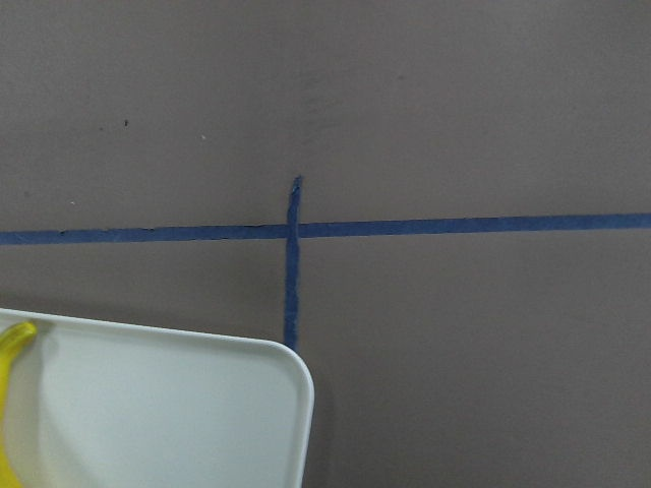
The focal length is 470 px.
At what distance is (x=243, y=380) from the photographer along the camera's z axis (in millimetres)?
306

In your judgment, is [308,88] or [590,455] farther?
[308,88]

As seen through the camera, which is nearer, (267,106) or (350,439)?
(350,439)

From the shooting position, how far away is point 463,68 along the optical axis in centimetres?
34.1

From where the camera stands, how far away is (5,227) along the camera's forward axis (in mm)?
339

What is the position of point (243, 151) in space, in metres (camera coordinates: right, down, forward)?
(-0.059, -0.068, 0.339)

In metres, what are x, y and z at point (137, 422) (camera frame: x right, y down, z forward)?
(-0.122, 0.114, 0.306)

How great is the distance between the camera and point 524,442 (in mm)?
293

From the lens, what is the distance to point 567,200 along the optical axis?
319 millimetres

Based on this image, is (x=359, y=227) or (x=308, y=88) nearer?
(x=359, y=227)

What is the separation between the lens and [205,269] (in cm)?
32.4

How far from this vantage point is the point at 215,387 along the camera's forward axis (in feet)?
1.007

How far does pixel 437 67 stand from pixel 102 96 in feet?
0.817

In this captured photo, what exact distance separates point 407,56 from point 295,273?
0.178 metres

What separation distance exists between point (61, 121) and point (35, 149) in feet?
0.093

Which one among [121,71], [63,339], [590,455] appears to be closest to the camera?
[590,455]

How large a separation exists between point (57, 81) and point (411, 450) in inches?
14.41

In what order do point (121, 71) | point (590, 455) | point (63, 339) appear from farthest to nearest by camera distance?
point (121, 71)
point (63, 339)
point (590, 455)

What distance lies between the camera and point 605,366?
298 mm

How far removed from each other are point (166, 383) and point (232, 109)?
0.646ft

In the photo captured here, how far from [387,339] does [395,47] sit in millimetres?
211

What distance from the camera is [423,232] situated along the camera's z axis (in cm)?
32.0

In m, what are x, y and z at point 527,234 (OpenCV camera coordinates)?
(0.135, -0.008, 0.316)
